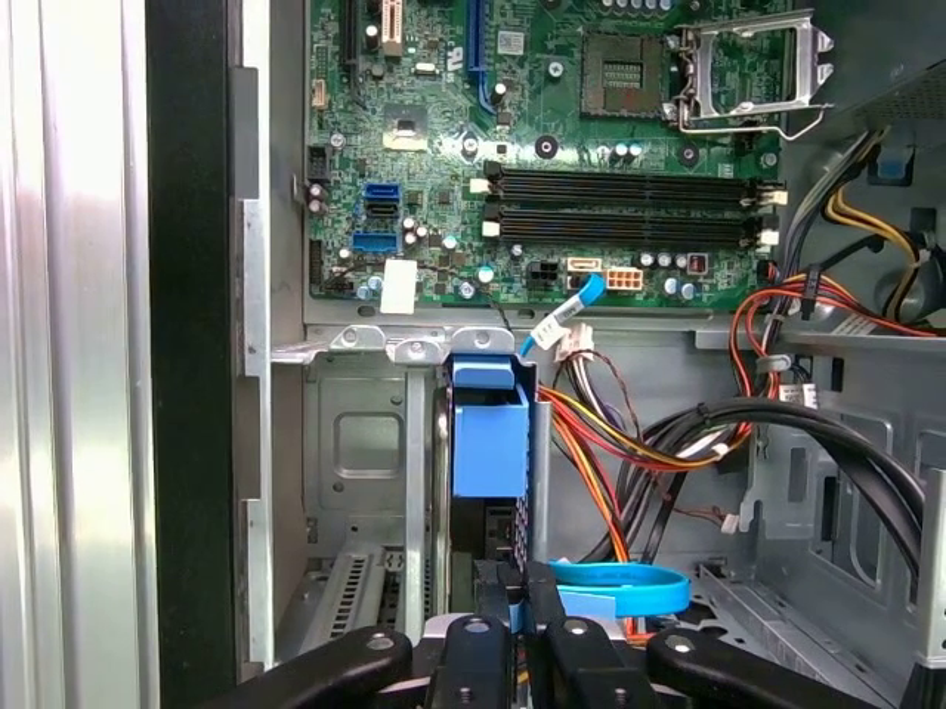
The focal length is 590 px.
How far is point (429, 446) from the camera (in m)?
0.172
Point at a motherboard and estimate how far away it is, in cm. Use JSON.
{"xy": [497, 144], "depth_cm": 30.0}
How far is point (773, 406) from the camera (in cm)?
25.6
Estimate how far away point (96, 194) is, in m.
0.306
